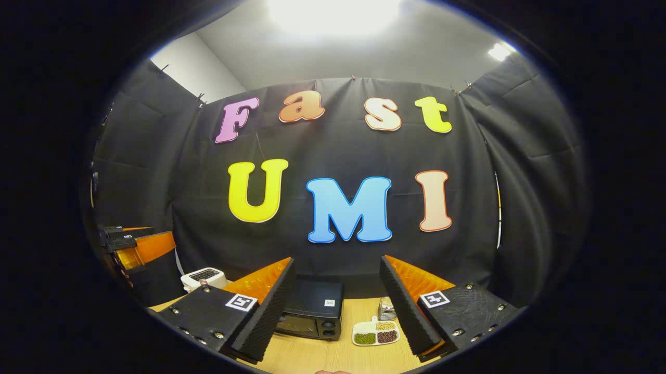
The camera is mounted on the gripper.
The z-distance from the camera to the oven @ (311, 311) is 0.34 m.
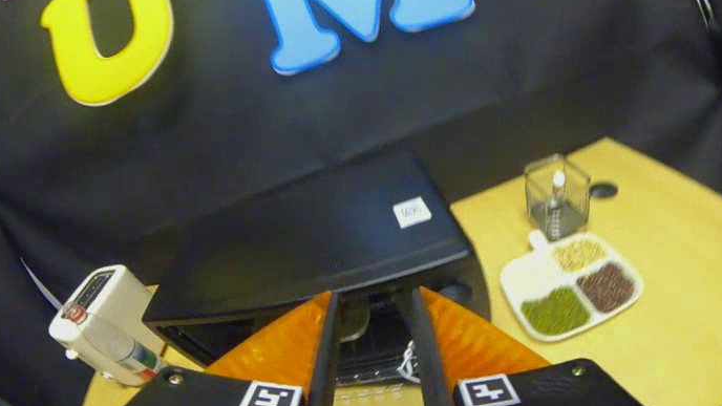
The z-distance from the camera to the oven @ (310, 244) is 0.33 m.
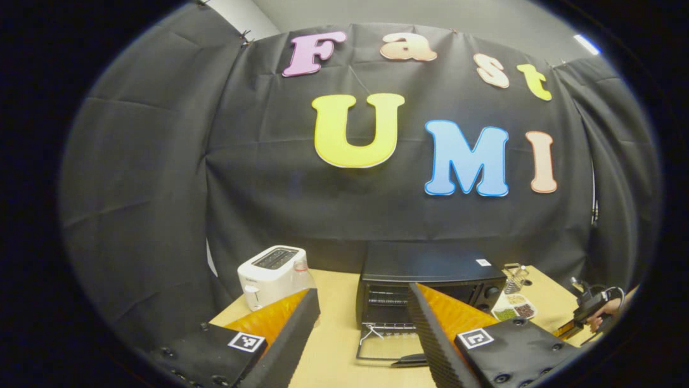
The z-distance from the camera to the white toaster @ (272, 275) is 0.45 m.
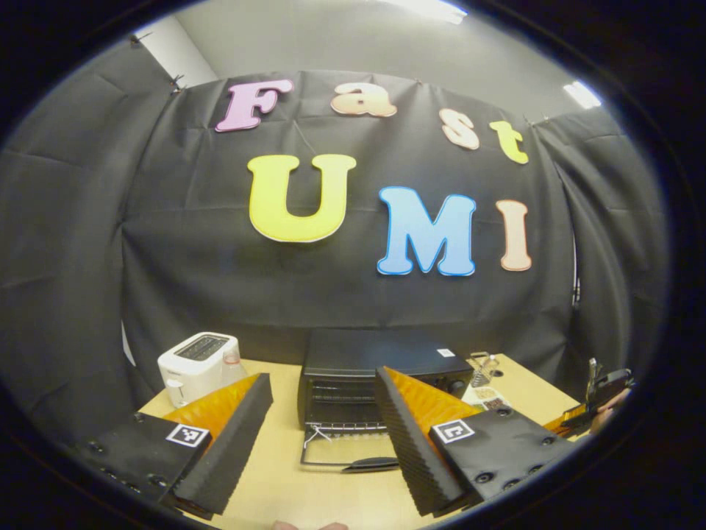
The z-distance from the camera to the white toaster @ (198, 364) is 0.38 m.
